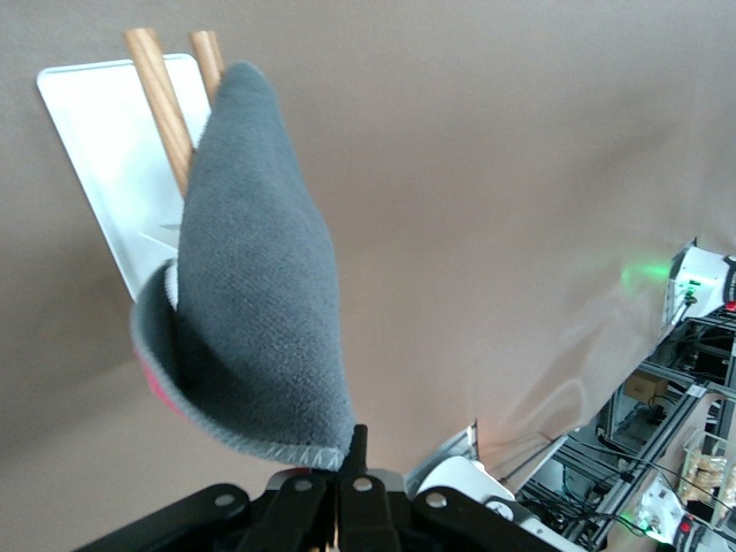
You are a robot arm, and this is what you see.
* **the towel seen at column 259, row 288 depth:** 145 millimeters.
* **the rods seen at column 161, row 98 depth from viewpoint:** 218 millimeters.
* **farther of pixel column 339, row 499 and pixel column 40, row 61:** Pixel column 40, row 61.
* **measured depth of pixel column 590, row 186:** 811 millimeters.
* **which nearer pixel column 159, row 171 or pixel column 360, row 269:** Pixel column 159, row 171.
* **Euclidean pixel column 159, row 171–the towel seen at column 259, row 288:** 252 millimeters.
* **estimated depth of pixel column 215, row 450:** 436 millimeters.
